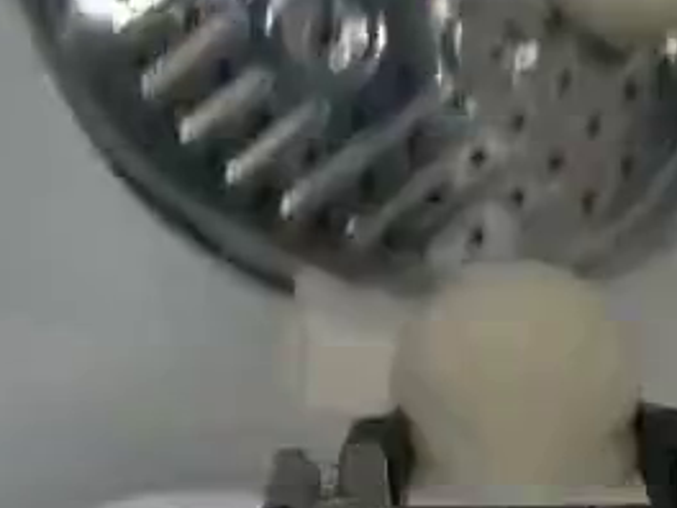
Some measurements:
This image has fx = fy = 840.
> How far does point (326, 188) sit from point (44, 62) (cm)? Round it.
12 cm
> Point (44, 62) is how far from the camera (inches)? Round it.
10 in
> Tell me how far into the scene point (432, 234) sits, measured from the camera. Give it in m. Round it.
0.34 m
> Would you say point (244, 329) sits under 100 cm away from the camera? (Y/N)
Y
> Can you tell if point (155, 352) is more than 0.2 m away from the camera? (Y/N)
Y
